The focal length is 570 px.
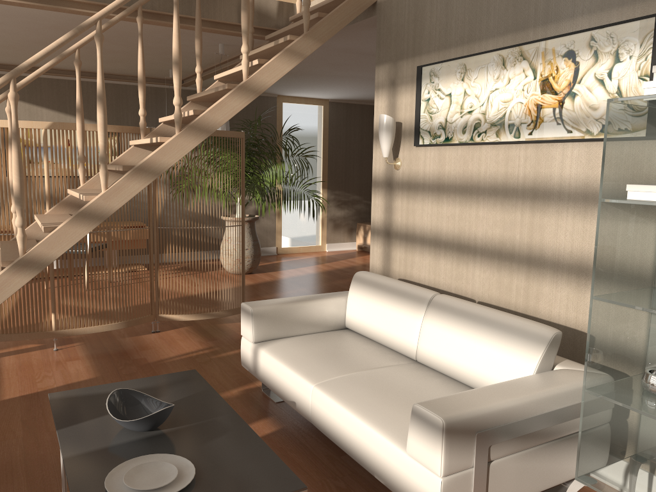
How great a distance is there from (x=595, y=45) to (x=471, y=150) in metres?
0.85

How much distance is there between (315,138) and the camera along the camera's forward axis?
8.88 meters

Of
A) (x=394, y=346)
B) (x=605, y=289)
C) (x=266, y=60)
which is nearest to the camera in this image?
(x=605, y=289)

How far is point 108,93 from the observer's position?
7290mm

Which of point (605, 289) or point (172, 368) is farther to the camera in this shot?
point (172, 368)

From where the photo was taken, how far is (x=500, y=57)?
2.95m

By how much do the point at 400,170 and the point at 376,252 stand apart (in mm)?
630

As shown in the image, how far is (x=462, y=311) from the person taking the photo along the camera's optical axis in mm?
2683

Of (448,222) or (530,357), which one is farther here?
(448,222)

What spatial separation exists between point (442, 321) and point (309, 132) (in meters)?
6.47

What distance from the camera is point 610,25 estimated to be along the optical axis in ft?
7.90

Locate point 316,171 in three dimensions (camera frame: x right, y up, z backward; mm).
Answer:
(-177, 1178, -8968)

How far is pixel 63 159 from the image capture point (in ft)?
13.2

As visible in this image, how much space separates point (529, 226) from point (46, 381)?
9.92 ft

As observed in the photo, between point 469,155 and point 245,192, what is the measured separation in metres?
3.40

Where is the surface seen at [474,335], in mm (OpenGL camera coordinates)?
(663, -405, -2574)

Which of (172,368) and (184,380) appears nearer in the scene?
(184,380)

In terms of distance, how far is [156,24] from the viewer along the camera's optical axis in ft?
13.9

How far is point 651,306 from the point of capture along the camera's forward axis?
1.74 m

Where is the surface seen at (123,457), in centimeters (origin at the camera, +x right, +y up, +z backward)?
(-75, -78, -209)

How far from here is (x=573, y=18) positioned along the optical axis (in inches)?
102

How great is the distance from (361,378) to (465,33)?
1.97 m

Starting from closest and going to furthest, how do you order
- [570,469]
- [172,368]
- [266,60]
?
[570,469], [266,60], [172,368]
